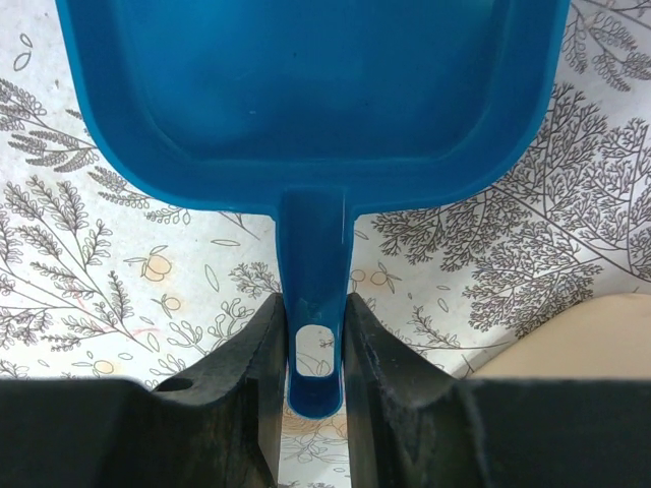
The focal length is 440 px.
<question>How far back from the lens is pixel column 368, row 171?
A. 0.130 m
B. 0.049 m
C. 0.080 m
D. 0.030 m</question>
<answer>A</answer>
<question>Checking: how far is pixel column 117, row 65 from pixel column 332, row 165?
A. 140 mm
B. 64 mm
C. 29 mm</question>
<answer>B</answer>
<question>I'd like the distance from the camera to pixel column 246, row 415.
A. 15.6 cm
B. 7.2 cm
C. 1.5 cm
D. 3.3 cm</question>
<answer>B</answer>
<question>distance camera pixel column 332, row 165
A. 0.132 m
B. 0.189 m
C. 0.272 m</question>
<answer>A</answer>
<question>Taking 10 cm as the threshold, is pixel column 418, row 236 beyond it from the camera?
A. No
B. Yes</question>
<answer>B</answer>
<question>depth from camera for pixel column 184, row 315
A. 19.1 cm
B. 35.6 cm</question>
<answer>A</answer>
